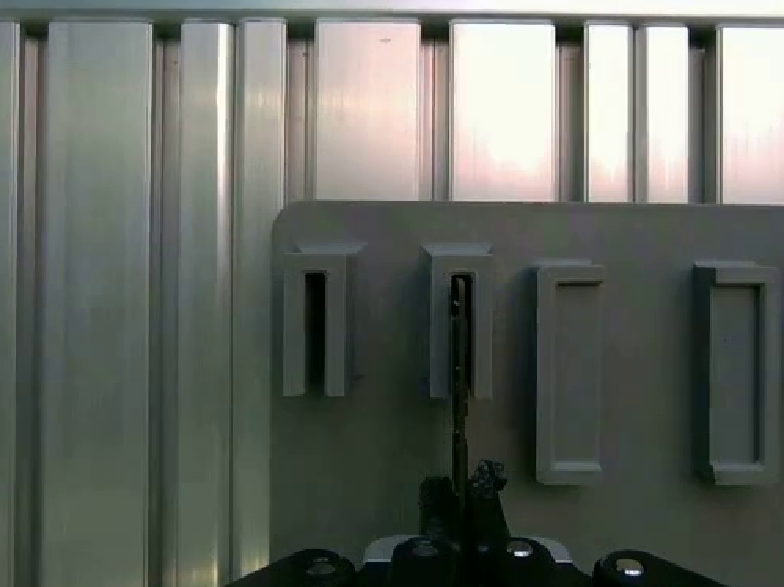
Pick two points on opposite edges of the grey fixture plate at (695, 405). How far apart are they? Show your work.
Physical size ~ 10.0 cm
Edges: (595, 557), (599, 204)
Size in the image = sqrt((599 - 595)**2 + (557 - 204)**2) = 353 px
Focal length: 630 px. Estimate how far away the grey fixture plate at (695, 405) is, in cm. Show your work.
Depth = focal length * physical size / size in the image = 630 * 10.0 / 353 = 17.8 cm
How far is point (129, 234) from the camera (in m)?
0.181
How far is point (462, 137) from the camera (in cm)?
18.2
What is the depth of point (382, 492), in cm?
17.5
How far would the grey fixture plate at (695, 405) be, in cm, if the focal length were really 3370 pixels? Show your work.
Depth = focal length * physical size / size in the image = 3370 * 10.0 / 353 = 95.5 cm
